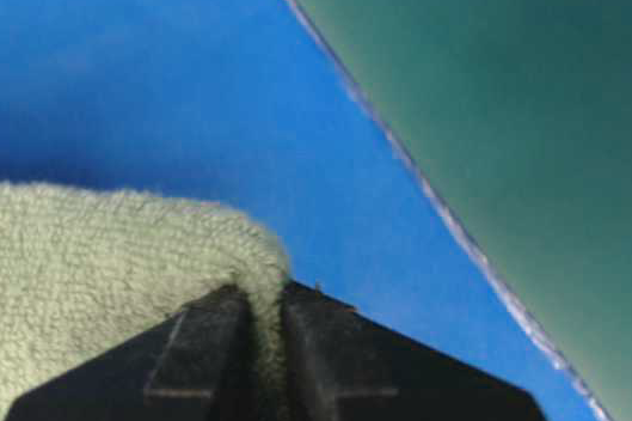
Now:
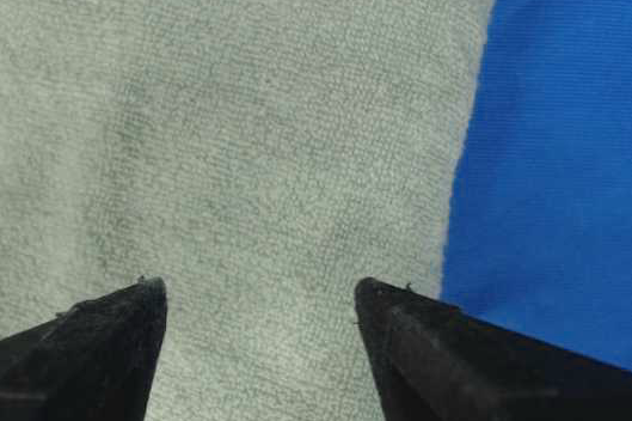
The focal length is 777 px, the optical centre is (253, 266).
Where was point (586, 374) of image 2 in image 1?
on the gripper
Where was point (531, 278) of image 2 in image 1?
out of view
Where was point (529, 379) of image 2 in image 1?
on the gripper
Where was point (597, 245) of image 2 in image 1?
out of view
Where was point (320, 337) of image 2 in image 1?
out of view
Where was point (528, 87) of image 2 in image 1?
out of view
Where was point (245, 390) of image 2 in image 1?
out of view
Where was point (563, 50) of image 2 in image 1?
out of view
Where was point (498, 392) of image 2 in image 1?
on the gripper
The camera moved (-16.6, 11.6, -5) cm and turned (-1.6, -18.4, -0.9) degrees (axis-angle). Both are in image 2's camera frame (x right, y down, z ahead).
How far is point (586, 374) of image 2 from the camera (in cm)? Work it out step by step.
Match in image 1: it moves with the camera, so can't triangulate
Estimated depth ≈ 9.6 cm
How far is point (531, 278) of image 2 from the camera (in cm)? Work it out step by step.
Match in image 1: out of view, so can't triangulate
Estimated depth ≈ 27.5 cm
